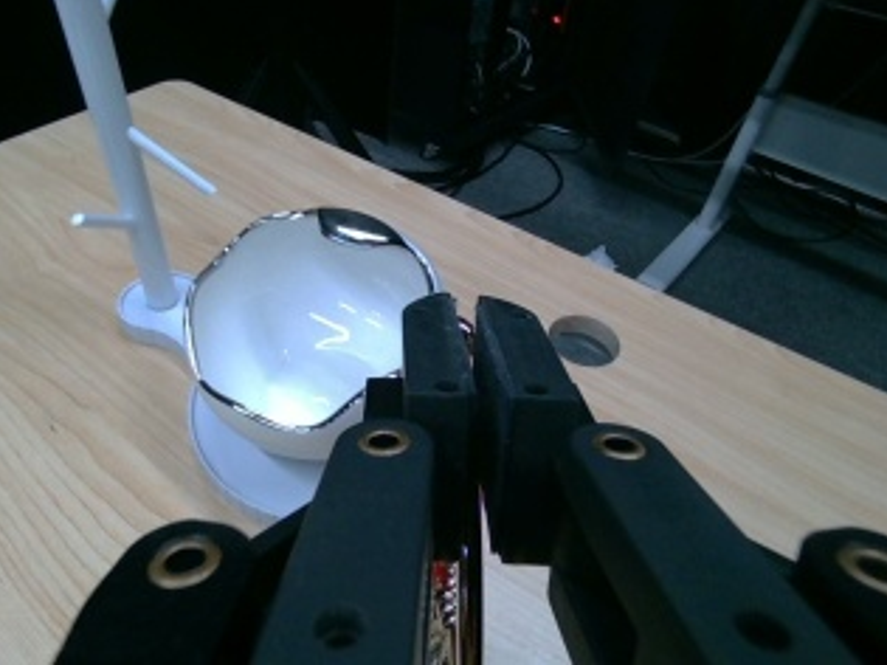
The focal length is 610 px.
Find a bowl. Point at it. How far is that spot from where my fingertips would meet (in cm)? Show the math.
Where the fingertips would meet: pixel (460, 373), depth ≈ 11.2 cm
Bowl: pixel (308, 286), depth ≈ 36.9 cm
Ahead = object depth - fingertip depth = 36.9 - 11.2 = 25.7 cm
Right of the fingertips ≈ -7.1 cm
Down from the fingertips ≈ -3.4 cm
Distance = √(ahead² + right² + down²) = √(25.7² + (-7.1)² + (-3.4)²) = 26.9 cm
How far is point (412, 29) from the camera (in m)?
1.600
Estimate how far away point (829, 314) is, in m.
1.486
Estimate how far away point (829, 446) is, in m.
0.371
